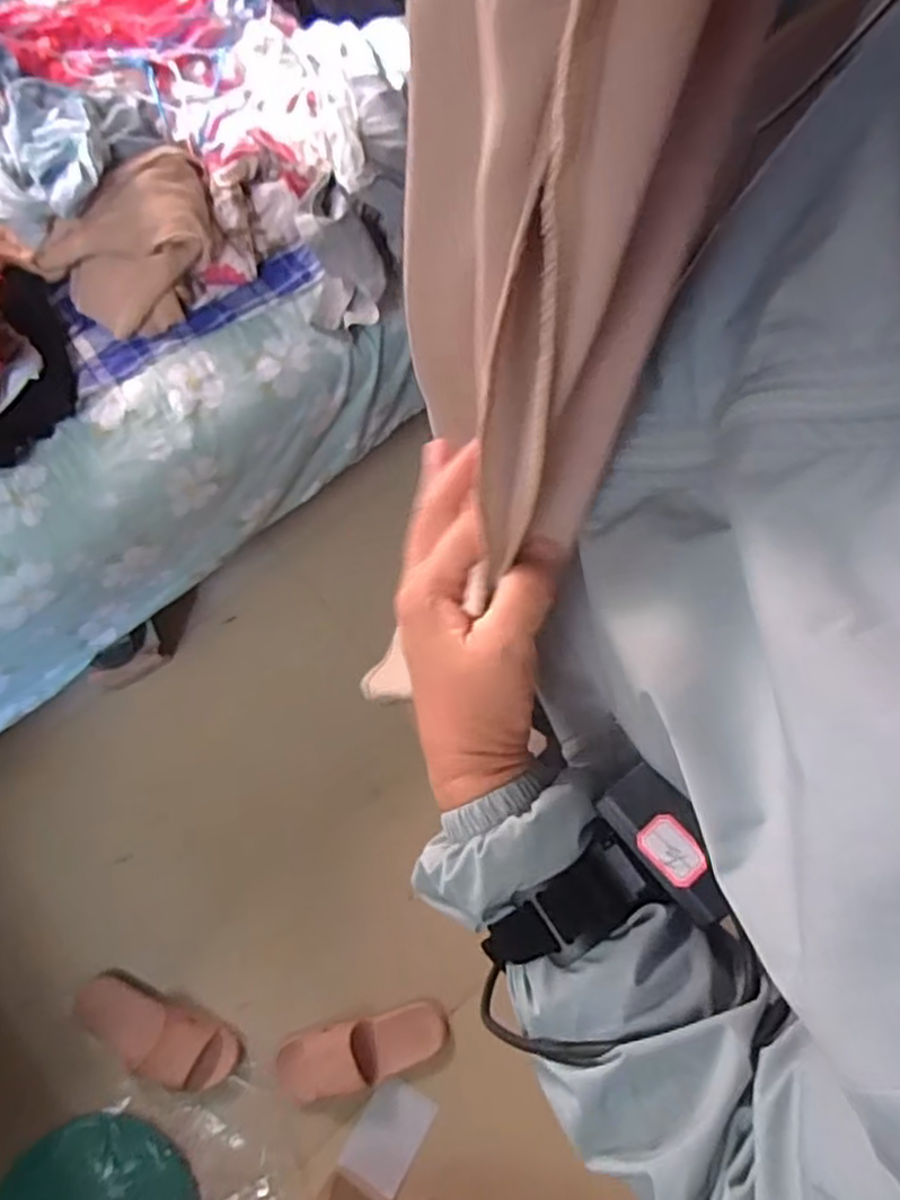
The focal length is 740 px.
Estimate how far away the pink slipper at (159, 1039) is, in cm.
111.8
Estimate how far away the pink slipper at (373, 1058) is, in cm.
113.9
